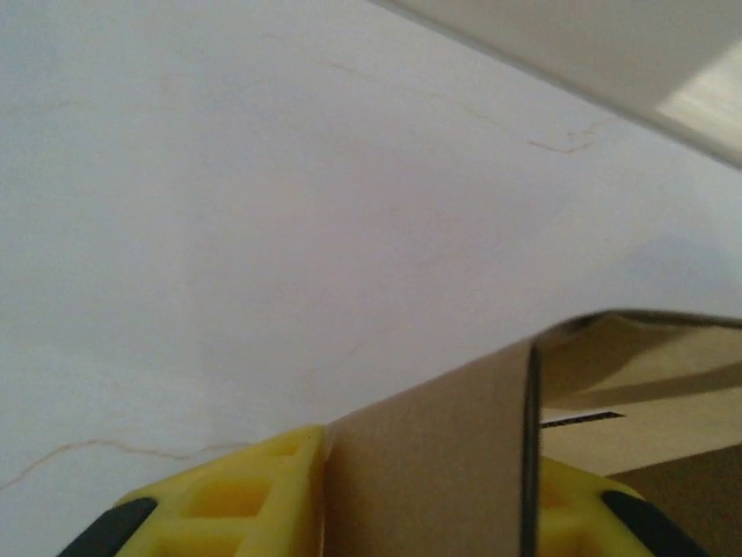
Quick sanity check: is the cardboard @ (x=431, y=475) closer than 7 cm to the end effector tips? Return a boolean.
True
